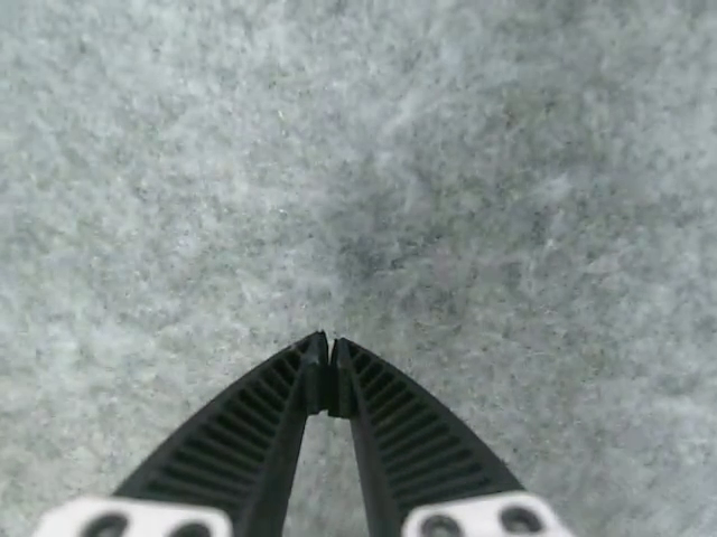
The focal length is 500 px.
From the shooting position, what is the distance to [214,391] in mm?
142

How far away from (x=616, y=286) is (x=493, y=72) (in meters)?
0.067

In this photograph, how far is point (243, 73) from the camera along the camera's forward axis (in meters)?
0.131

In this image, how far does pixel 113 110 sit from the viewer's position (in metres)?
0.132

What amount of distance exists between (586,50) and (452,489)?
0.369ft

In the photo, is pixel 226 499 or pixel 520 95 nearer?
pixel 226 499

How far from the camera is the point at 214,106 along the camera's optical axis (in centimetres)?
13.2

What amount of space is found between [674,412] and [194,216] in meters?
0.146

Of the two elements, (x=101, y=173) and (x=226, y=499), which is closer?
(x=226, y=499)

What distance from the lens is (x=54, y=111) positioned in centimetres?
13.1

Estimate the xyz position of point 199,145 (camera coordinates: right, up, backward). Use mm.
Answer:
(-45, 33, -134)

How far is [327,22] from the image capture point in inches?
5.09

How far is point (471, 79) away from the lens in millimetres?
131

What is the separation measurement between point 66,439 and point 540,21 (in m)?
0.171

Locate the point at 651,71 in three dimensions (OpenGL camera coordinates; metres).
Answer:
(0.073, 0.052, -0.132)

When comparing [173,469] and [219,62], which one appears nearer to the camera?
[173,469]

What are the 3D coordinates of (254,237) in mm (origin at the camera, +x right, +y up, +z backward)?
(-31, 9, -137)

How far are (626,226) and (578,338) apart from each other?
0.109ft

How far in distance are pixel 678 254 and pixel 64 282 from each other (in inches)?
6.59

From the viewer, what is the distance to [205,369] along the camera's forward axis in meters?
0.141

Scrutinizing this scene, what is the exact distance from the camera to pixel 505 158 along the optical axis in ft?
0.441
